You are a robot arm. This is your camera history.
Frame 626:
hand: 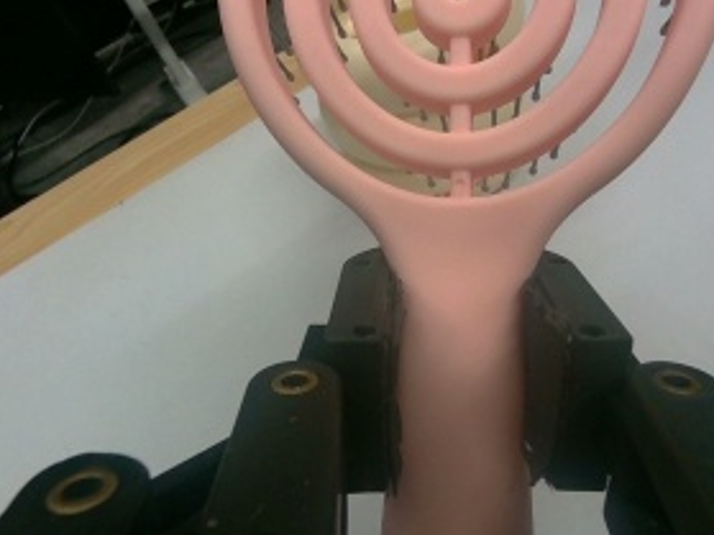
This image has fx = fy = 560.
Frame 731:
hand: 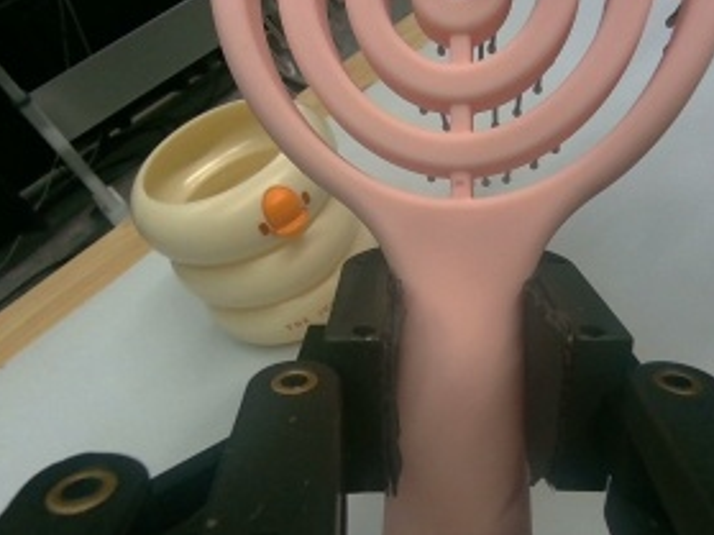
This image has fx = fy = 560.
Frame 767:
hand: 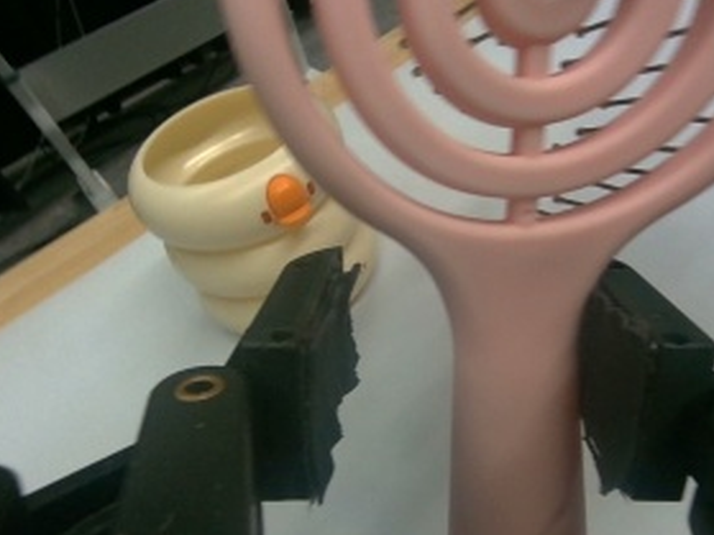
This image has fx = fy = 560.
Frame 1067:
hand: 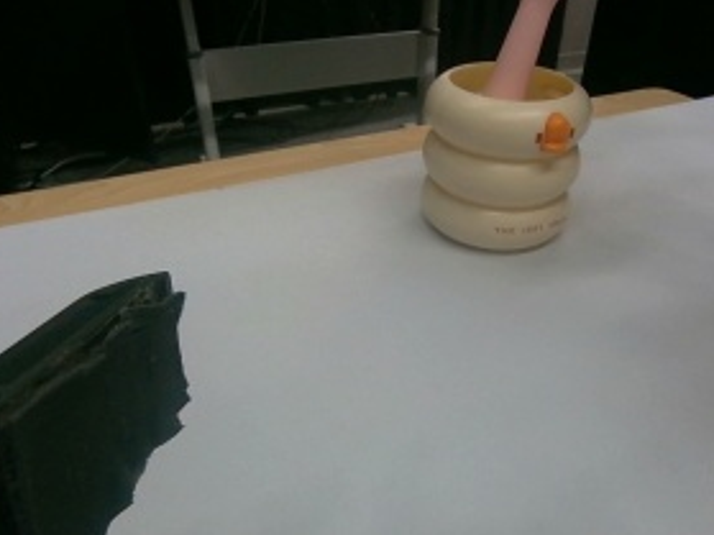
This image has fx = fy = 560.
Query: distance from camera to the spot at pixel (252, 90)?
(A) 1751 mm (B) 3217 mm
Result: (A) 1751 mm
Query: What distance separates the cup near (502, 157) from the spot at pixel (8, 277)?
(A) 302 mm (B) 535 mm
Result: (A) 302 mm
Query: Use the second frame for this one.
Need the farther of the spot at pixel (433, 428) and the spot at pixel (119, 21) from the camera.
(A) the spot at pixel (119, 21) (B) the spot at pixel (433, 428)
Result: (A) the spot at pixel (119, 21)
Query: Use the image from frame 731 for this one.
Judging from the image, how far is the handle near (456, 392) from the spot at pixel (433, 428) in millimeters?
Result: 7 mm.
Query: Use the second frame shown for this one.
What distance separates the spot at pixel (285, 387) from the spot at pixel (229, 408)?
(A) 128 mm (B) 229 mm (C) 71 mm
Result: (B) 229 mm
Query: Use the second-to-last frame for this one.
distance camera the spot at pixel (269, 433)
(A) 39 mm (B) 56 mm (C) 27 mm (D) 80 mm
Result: (D) 80 mm
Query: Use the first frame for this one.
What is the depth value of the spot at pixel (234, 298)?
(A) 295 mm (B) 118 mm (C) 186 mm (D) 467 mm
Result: (A) 295 mm
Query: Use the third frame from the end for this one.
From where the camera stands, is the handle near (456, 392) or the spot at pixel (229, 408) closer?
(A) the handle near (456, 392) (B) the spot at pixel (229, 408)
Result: (A) the handle near (456, 392)
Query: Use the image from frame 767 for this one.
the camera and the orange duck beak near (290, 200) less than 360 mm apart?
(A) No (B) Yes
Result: (B) Yes
